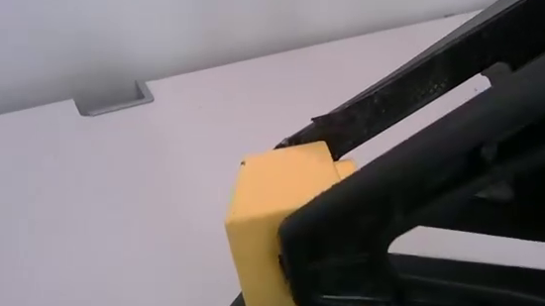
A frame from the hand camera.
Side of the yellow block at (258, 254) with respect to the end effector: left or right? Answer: left
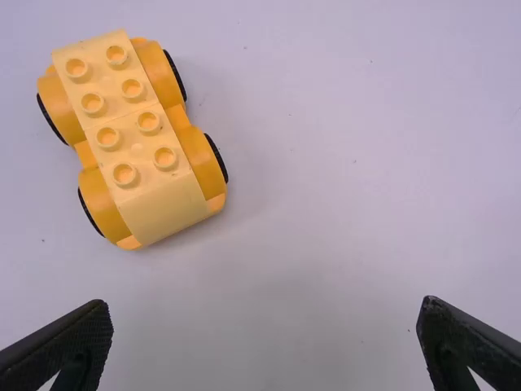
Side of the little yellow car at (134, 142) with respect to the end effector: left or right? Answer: left
